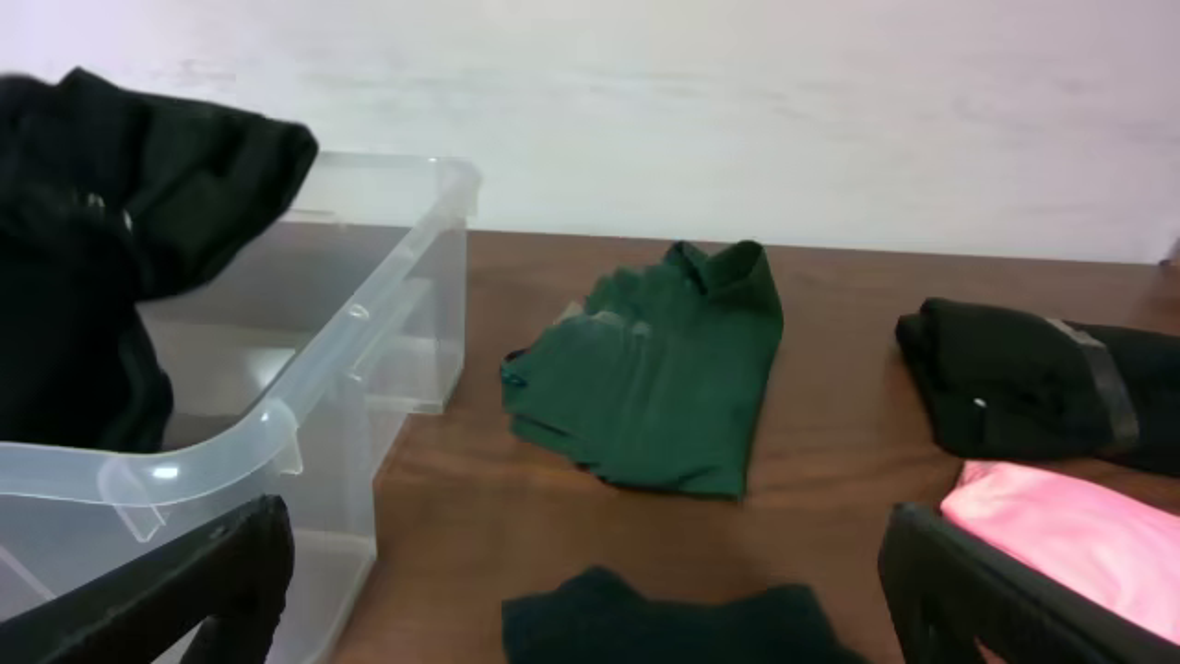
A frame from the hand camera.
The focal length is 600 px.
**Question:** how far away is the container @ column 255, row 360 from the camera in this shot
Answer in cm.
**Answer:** About 40.6 centimeters

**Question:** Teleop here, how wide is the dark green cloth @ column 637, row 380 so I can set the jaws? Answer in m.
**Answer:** About 0.147 meters

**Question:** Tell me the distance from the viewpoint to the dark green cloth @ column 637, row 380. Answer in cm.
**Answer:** About 32.7 centimeters

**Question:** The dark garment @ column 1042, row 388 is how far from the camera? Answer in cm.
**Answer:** About 34.0 centimeters

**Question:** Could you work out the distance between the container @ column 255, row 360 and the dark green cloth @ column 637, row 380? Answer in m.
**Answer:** About 0.265 meters

